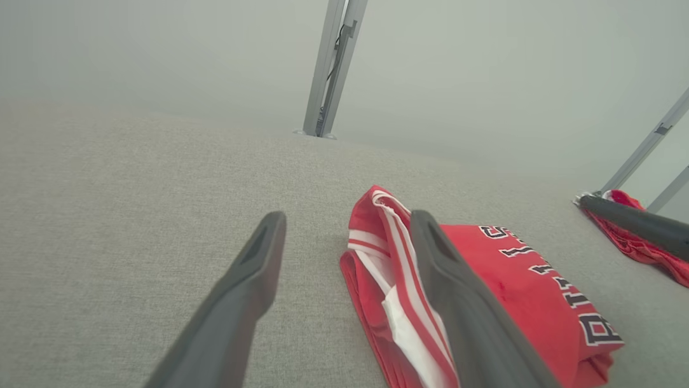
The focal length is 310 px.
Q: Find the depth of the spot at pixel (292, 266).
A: 0.260m
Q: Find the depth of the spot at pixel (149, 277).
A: 0.222m
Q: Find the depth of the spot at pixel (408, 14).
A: 0.671m
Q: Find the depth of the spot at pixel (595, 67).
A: 0.792m
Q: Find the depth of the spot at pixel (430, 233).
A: 0.091m
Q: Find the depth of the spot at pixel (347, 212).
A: 0.334m
